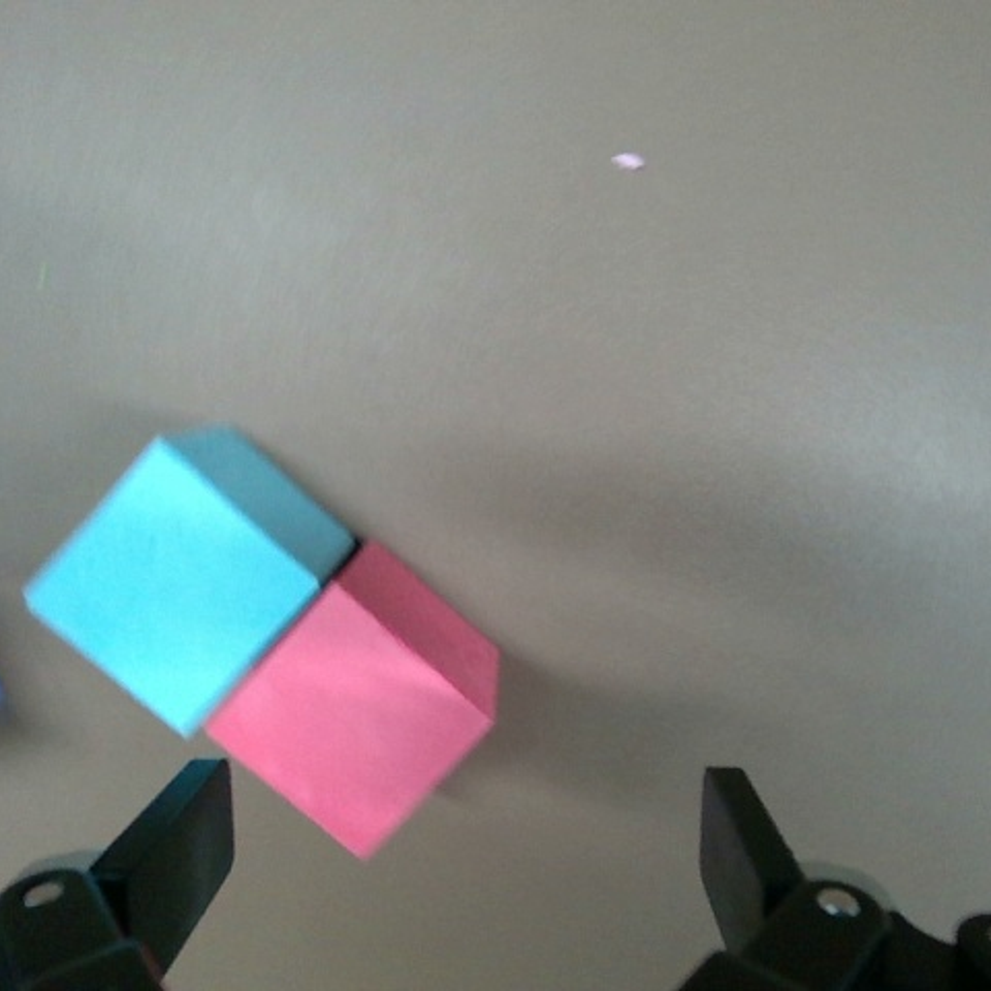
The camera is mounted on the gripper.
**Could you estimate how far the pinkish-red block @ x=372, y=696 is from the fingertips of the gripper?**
I'd put it at 7.2 cm.

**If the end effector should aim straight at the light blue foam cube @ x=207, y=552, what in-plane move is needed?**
7.5 cm left and 4.4 cm up, then it's aligned.

